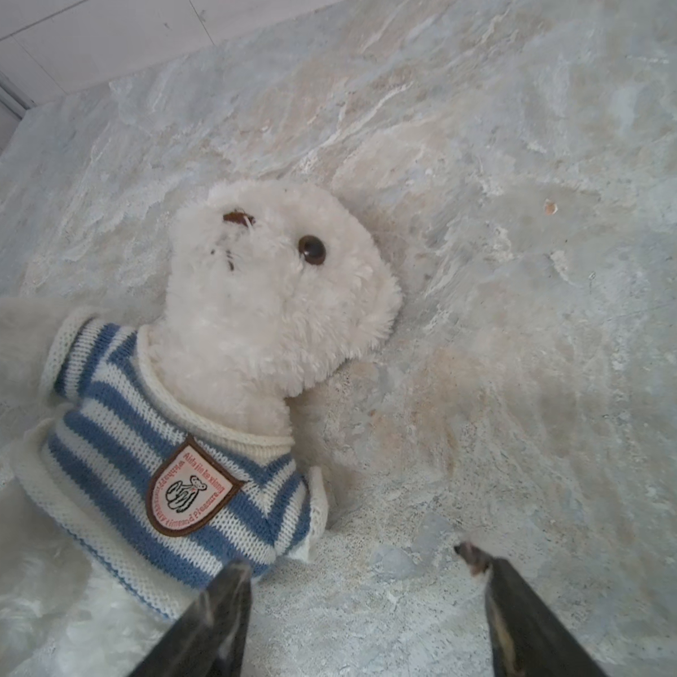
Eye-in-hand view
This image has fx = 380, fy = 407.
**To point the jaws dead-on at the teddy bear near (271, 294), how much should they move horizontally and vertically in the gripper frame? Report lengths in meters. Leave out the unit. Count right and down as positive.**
(-0.041, -0.033)

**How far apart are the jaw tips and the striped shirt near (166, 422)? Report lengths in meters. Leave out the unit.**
0.120

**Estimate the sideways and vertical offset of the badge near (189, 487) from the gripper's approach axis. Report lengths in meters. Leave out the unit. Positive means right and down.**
(-0.074, 0.034)

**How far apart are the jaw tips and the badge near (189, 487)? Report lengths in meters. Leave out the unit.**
0.106

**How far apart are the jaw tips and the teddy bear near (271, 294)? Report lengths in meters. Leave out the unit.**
0.130

